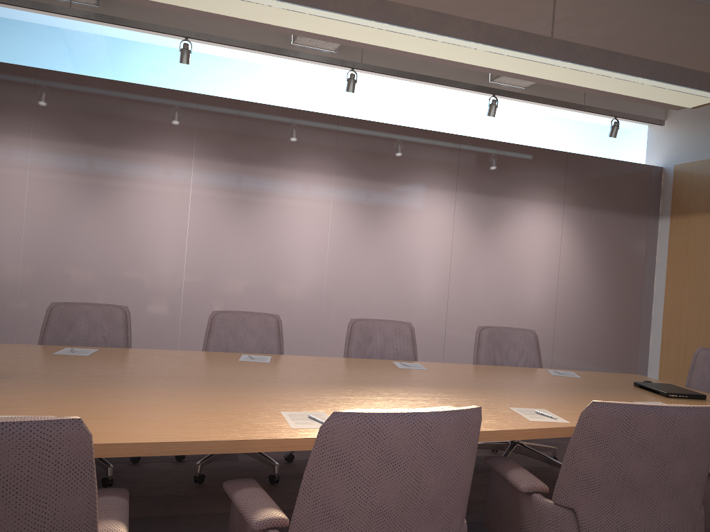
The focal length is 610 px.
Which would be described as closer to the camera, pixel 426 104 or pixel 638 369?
pixel 426 104

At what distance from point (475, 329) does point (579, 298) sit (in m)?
1.58

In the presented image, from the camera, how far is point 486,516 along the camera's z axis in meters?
2.38

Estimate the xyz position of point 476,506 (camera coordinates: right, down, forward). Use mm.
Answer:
(693, 1372, 3501)

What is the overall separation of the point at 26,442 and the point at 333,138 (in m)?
6.10

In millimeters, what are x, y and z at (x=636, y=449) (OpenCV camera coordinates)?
(858, 559, 1876)

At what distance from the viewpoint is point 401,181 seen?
7270mm

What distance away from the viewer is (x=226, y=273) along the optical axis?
666 cm

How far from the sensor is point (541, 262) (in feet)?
25.9

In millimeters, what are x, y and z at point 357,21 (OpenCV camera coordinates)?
(11, -1104, 2777)

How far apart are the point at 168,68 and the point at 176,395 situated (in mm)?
5303

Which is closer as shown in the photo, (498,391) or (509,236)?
(498,391)

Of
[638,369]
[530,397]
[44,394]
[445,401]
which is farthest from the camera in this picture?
[638,369]

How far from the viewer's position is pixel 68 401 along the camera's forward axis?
2.16m

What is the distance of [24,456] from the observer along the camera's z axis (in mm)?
1187

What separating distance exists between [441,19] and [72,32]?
5.06m

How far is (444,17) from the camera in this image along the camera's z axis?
291cm

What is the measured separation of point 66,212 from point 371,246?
327 centimetres

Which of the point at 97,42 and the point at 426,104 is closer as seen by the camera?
the point at 97,42

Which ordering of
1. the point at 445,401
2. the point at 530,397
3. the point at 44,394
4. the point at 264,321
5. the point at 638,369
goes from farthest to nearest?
the point at 638,369 → the point at 264,321 → the point at 530,397 → the point at 445,401 → the point at 44,394

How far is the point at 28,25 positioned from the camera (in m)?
6.32

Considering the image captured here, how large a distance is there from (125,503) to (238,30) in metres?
5.98

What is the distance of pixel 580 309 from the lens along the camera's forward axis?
318 inches
